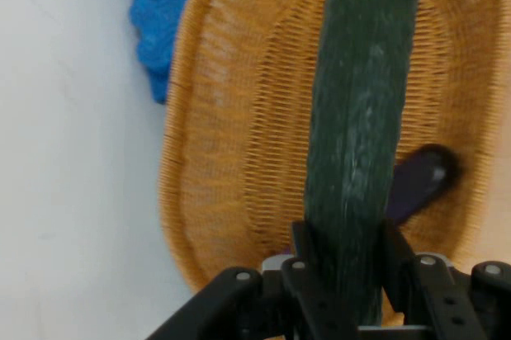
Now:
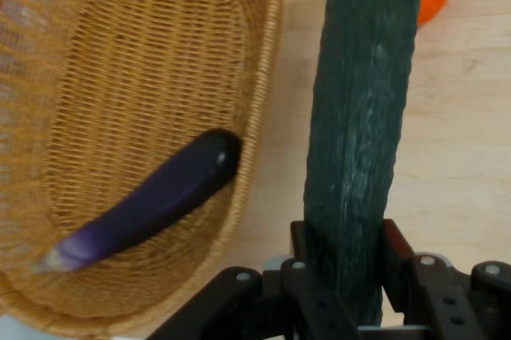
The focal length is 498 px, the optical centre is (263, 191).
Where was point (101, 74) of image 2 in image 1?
[292, 96]
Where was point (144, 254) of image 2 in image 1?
hidden
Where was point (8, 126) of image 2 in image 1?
[210, 152]
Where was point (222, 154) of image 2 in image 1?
[439, 170]
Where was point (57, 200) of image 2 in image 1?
[255, 219]
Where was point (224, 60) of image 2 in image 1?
[425, 72]
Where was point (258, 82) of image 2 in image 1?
[494, 97]
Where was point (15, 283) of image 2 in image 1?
hidden
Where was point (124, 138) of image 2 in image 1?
hidden
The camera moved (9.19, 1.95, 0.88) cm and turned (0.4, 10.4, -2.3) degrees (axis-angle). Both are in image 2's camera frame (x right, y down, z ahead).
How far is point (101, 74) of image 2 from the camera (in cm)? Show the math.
Match in image 1: (292, 96)
Lens distortion: small
With the camera's turn undone = (292, 96) rotated by (-0.4, -10.4, 2.3) degrees = (205, 99)
Disparity in x = 205 - 101 = 104 px
Pixels from centre = 205 - 263 = -58 px
Depth = (focal length * move right - pixels from centre * move ahead) / disparity = (498 * 9.19 - (-58) * 0.88) / 104 = (4576.62 - (-51.04)) / 104 = 4627.66 / 104 = 44.5 cm
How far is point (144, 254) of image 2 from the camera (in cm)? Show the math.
Match in image 1: hidden, so can't triangulate
Estimated depth: about 42.5 cm
